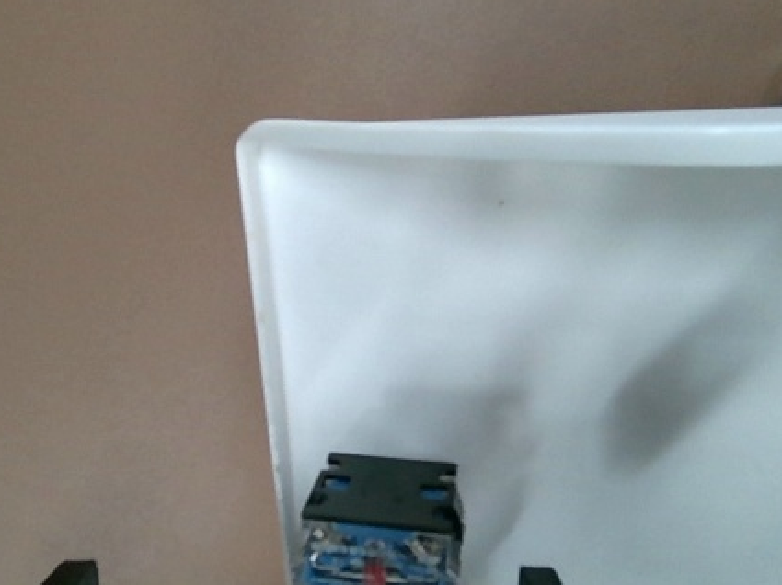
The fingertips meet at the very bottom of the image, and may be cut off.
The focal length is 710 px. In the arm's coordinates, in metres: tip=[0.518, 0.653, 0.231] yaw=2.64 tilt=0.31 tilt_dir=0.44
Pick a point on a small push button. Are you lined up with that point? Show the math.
Small push button: pixel (378, 571)
Spot straight below the gripper: (318, 572)
Gap right in the picture ≈ 0.013 m
Gap up in the picture ≈ 0.001 m
Picture right, in the arm's axes = (cos(yaw), sin(yaw)) = (cos(2.64), sin(2.64)) = (-0.877, 0.481)
Picture up, in the arm's axes = (-sin(yaw), cos(yaw)) = (-0.481, -0.877)
Move = gap right × picture right + gap up × picture up = 0.013 × (-0.877, 0.481) + 0.001 × (-0.481, -0.877) = (-0.012, 0.005) m
Goal = tip + move = (0.518, 0.653) + (-0.012, 0.005) = (0.506, 0.658) m
Distance to move = √((-0.012)² + 0.005²) = 0.013 m
Lined up (within 0.02 m)? 0.013 < 0.02, so yes
